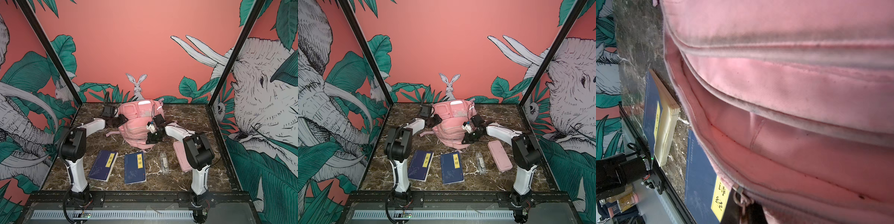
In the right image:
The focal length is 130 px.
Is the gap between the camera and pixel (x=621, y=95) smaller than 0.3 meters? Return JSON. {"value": false}
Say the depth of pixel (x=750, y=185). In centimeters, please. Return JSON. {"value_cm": 8.4}
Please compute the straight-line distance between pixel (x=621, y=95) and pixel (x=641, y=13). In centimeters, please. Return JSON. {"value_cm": 36.0}
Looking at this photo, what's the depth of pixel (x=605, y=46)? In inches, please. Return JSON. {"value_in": 16.9}
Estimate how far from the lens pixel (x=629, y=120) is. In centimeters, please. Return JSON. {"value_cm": 46.8}
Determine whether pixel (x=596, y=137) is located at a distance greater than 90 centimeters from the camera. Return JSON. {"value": false}
